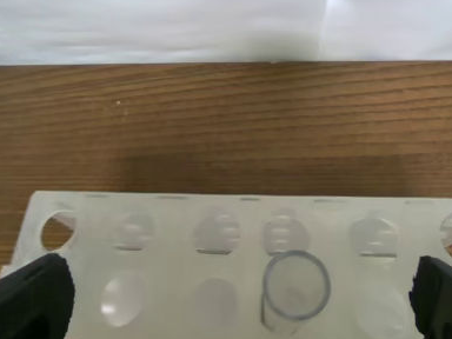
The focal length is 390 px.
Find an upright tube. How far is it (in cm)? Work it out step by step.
Location: (292, 287)
Edges: (294, 330), (299, 250)
Apparent size = sqrt((299 - 294)^2 + (330 - 250)^2) = 80 px
True size ≈ 2.7 cm
Depth = focal length * true size / apparent size = 390 * 2.7 / 80 = 13.2 cm
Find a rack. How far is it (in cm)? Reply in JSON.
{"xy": [160, 232], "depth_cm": 14.3}
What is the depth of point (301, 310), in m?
0.131
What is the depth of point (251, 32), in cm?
26.6
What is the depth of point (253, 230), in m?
0.141
